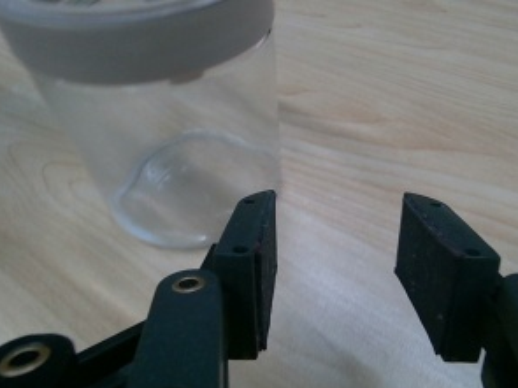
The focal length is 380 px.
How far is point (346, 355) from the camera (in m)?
0.13
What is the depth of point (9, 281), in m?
0.15
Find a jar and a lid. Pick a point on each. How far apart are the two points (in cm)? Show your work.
Jar: pixel (153, 71), depth ≈ 9.6 cm
Lid: pixel (88, 41), depth ≈ 8.9 cm
Difference in the image plane ≈ 1.3 cm
Depth difference = 9.6 - 8.9 = 0.7 cm
Total distance = √(difference in the image plane² + depth difference²) = √(1.3² + 0.7²) = 1.5 cm
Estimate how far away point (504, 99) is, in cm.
22.7
